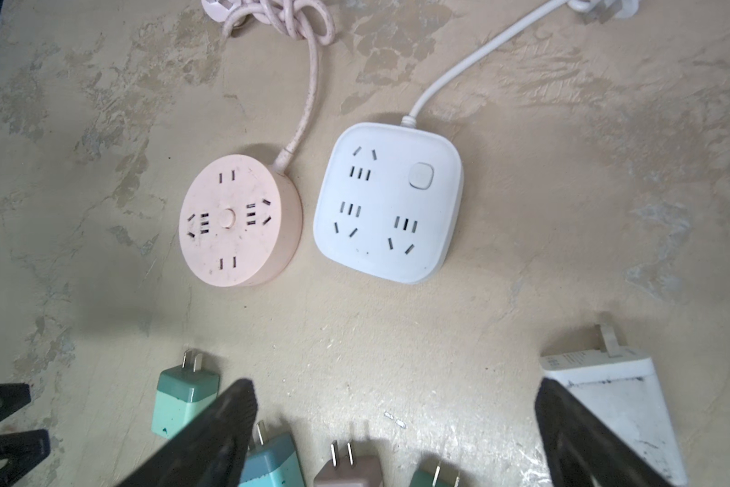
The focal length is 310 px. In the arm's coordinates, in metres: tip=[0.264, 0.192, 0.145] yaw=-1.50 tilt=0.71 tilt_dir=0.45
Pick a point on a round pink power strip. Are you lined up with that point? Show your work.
Round pink power strip: at (241, 218)
Spot straight below the gripper: (449, 336)
Gap right in the image: about -0.155 m
Gap up in the image: about 0.081 m
Image right, in the arm's axes = (cos(yaw), sin(yaw)) = (cos(-1.50), sin(-1.50)) = (0.071, -0.997)
Image up, in the arm's axes = (-sin(yaw), cos(yaw)) = (0.997, 0.071)
Move = gap right * image right + gap up * image up = -0.155 * (0.071, -0.997) + 0.081 * (0.997, 0.071) = (0.070, 0.160) m
New position = tip + move = (0.264, 0.192) + (0.070, 0.160) = (0.334, 0.352) m
Distance to move = sqrt(0.070^2 + 0.160^2) = 0.175 m
Lined up (within 0.02 m)? 0.175 >= 0.02, so no
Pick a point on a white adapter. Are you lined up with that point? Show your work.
White adapter: at (388, 207)
Spot straight below the gripper: (449, 336)
Gap right in the image: about -0.034 m
Gap up in the image: about 0.082 m
Image right, in the arm's axes = (cos(yaw), sin(yaw)) = (cos(-1.50), sin(-1.50)) = (0.071, -0.997)
Image up, in the arm's axes = (-sin(yaw), cos(yaw)) = (0.997, 0.071)
Move = gap right * image right + gap up * image up = -0.034 * (0.071, -0.997) + 0.082 * (0.997, 0.071) = (0.079, 0.040) m
New position = tip + move = (0.264, 0.192) + (0.079, 0.040) = (0.343, 0.232) m
Distance to move = sqrt(0.079^2 + 0.040^2) = 0.089 m
Lined up (within 0.02 m)? 0.089 >= 0.02, so no
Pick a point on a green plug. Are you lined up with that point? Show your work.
Green plug: at (185, 384)
Spot straight below the gripper: (449, 336)
Gap right in the image: about -0.203 m
Gap up in the image: about -0.039 m
Image right, in the arm's axes = (cos(yaw), sin(yaw)) = (cos(-1.50), sin(-1.50)) = (0.071, -0.997)
Image up, in the arm's axes = (-sin(yaw), cos(yaw)) = (0.997, 0.071)
Move = gap right * image right + gap up * image up = -0.203 * (0.071, -0.997) + (-0.039) * (0.997, 0.071) = (-0.053, 0.200) m
New position = tip + move = (0.264, 0.192) + (-0.053, 0.200) = (0.211, 0.392) m
Distance to move = sqrt((-0.053)^2 + 0.200^2) = 0.207 m
Lined up (within 0.02 m)? 0.207 >= 0.02, so no
